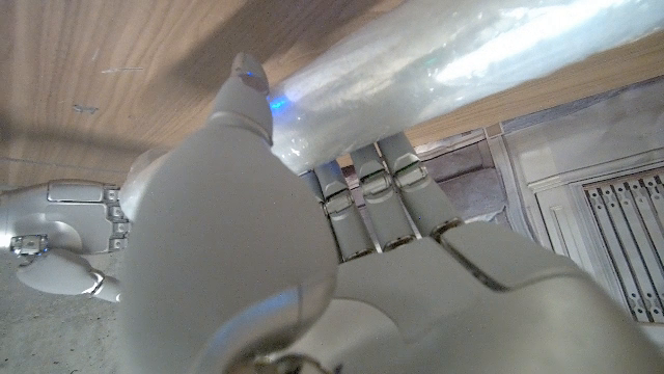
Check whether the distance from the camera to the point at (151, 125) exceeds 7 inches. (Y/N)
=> Y
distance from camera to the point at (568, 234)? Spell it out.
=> Fourteen inches
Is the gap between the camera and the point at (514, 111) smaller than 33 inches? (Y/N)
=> Y
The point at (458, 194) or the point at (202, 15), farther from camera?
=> The point at (458, 194)
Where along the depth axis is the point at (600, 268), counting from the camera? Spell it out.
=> Thirteen inches
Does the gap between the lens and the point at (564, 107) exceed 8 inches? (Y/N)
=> Y
